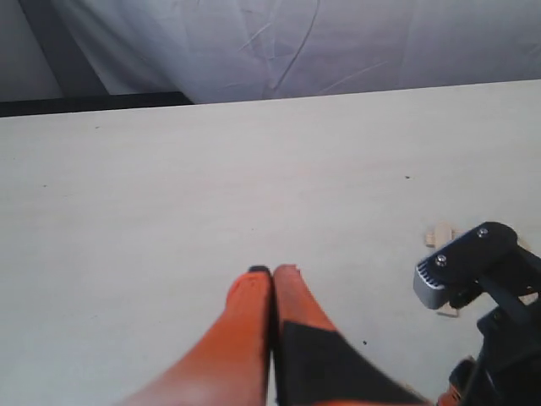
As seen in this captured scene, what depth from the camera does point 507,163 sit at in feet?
1.904

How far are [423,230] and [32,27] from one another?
932mm

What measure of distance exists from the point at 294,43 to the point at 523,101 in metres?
0.394

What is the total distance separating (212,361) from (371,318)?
39.8cm

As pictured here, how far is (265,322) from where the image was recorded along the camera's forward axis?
87 millimetres

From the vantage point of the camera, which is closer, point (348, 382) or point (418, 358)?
point (348, 382)

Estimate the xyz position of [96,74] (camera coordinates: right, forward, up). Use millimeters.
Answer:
(-406, 986, 257)

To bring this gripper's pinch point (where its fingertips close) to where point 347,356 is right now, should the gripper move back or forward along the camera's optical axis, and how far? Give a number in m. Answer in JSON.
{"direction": "back", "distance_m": 0.046}

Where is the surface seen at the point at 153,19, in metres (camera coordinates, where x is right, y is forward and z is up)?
(-0.207, 0.749, 0.295)

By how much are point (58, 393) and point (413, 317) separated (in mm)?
355

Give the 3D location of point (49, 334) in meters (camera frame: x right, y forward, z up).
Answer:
(-0.227, 0.434, -0.155)

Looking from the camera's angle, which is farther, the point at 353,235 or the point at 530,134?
the point at 530,134

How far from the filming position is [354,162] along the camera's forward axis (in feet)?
1.930

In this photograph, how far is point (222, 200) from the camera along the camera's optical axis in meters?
0.547

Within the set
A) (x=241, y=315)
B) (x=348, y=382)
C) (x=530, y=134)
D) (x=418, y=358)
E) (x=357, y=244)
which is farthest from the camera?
(x=530, y=134)

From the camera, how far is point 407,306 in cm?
44.3

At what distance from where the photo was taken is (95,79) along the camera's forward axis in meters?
1.001

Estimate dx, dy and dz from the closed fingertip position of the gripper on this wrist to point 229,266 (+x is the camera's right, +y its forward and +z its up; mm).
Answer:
(-48, 361, -63)

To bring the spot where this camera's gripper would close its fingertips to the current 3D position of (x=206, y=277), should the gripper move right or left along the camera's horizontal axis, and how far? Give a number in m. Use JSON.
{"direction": "left", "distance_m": 0.073}

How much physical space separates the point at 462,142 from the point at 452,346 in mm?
312

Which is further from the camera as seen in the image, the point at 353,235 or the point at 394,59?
the point at 394,59

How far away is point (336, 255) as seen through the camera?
48.8 cm

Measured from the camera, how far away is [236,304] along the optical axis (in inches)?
3.61

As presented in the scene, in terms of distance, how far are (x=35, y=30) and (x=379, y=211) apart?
2.862 feet

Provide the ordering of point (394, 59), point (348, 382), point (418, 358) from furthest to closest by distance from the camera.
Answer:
1. point (394, 59)
2. point (418, 358)
3. point (348, 382)

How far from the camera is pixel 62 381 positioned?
0.403m

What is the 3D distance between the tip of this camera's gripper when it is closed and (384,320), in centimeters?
35.2
